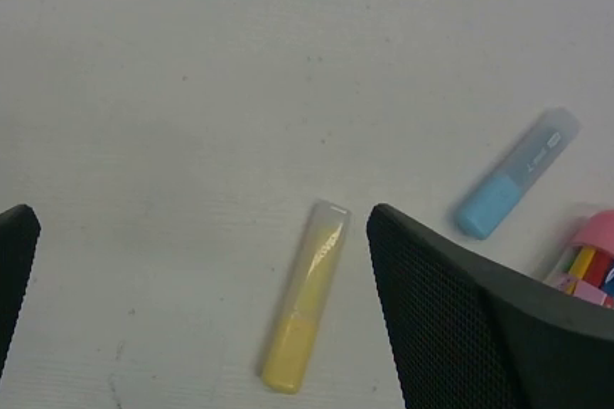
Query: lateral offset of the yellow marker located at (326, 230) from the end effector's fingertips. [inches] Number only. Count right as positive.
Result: 2.9
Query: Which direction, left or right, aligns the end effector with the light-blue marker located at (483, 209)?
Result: right
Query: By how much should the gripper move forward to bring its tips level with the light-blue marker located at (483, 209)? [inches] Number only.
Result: 5.0
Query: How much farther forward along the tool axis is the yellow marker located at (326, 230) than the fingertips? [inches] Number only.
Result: 4.7
